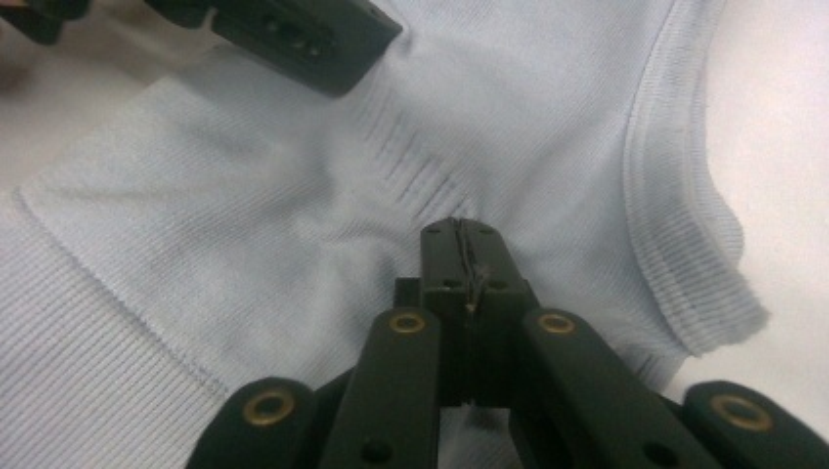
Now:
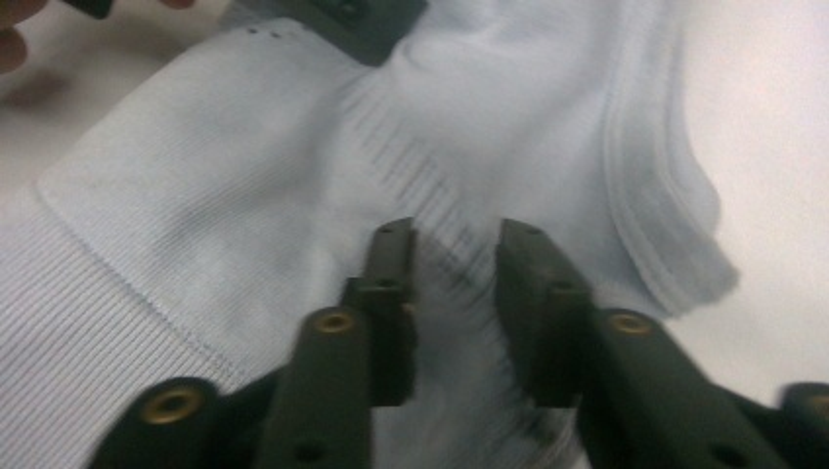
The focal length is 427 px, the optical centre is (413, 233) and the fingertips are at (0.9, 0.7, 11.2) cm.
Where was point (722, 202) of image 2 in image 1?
[743, 232]
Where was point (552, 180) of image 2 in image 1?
[569, 203]
